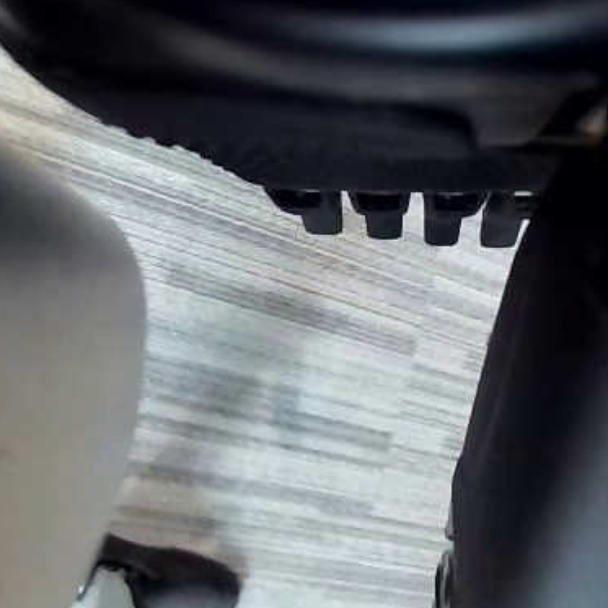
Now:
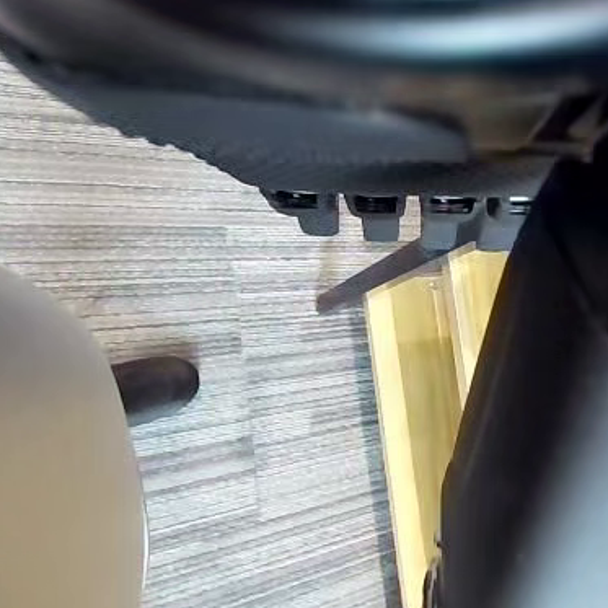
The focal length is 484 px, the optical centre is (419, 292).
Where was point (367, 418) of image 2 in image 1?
hidden
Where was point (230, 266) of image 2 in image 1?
[431, 277]
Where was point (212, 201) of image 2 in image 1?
hidden
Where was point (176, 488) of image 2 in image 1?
[321, 451]
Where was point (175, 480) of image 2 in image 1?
[323, 444]
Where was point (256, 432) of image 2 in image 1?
[398, 432]
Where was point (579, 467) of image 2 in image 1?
moved
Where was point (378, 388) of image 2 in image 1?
hidden
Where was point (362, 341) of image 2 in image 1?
hidden
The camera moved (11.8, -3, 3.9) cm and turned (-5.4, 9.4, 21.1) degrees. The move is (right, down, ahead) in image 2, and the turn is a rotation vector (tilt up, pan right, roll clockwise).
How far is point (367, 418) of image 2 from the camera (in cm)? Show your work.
In image 1: hidden, so can't triangulate
Depth by eye: about 61.8 cm
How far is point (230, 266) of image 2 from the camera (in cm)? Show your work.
In image 1: (431, 277)
Lens distortion: small
Corrected for the turn = (431, 277) rotated by (5.4, -9.4, -21.1) degrees = (338, 243)
Shift in x = 338 - 230 = 108 px
Pixels from centre = 338 - 419 = -81 px
Depth = (focal length * move right - pixels from centre * move ahead) / shift = (484 * 11.8 - (-81) * 3.9) / 108 = (5711.2 - (-315.9)) / 108 = 6027.1 / 108 = 55.8 cm
